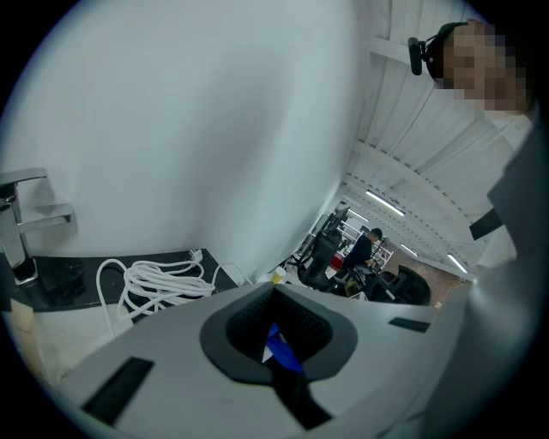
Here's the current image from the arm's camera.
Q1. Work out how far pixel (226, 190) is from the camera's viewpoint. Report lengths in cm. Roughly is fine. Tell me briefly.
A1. Pixel (226, 190) is at a depth of 61 cm.

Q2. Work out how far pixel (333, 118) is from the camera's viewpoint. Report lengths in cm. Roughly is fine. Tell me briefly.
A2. Pixel (333, 118) is at a depth of 110 cm.

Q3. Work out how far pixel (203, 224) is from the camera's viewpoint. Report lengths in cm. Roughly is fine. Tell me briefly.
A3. Pixel (203, 224) is at a depth of 60 cm.

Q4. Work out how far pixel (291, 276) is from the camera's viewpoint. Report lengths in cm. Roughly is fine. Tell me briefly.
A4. Pixel (291, 276) is at a depth of 310 cm.

